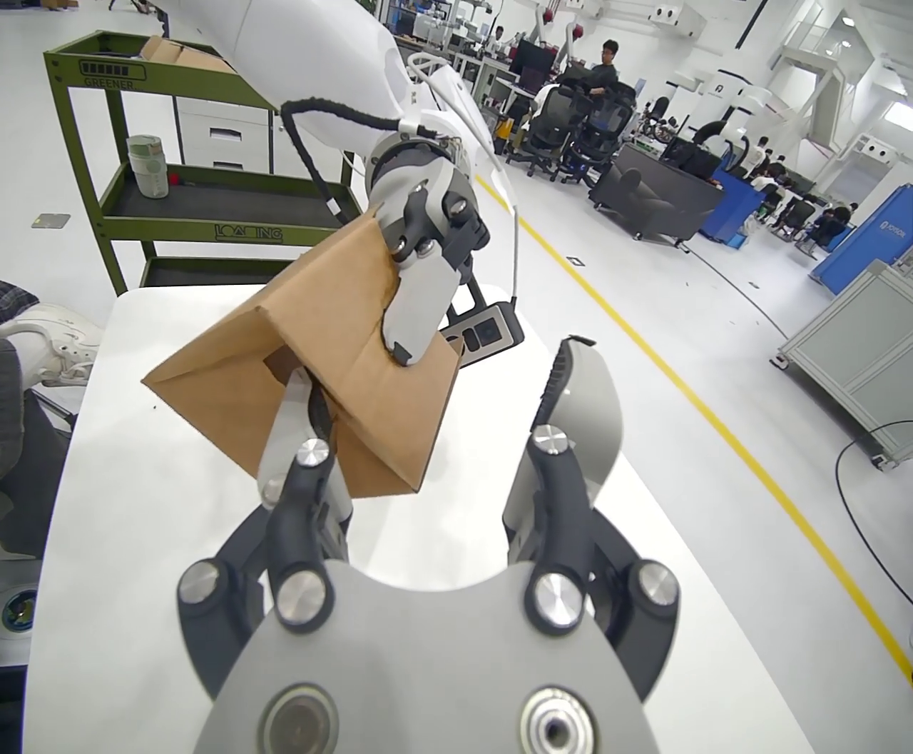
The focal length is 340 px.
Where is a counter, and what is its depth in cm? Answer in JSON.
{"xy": [141, 499], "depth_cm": 28.4}
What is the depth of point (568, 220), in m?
3.092
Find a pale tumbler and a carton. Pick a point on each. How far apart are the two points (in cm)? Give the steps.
Pale tumbler: at (145, 167), depth ≈ 72.9 cm
Carton: at (322, 355), depth ≈ 10.7 cm
Offset in the image plane ≈ 76.1 cm
Depth offset = 72.9 − 10.7 = 62.2 cm
Total distance = √(offset in the image plane² + depth offset²) = √(76.1² + 62.2²) = 98.3 cm
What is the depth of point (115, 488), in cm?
28.3
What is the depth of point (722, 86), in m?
2.730
